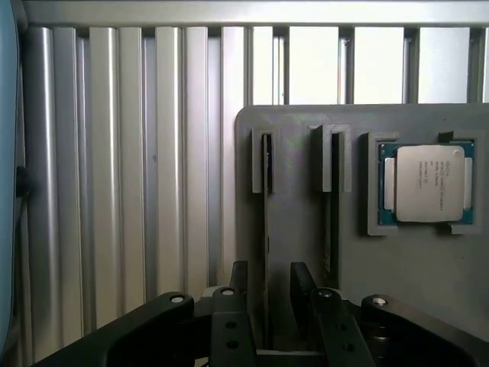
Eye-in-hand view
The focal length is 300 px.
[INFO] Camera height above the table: 18.7 centimetres
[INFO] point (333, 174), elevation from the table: 2.9 centimetres
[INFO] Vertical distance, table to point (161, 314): 9.7 centimetres
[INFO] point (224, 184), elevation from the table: 0.0 centimetres
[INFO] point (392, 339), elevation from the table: 9.4 centimetres
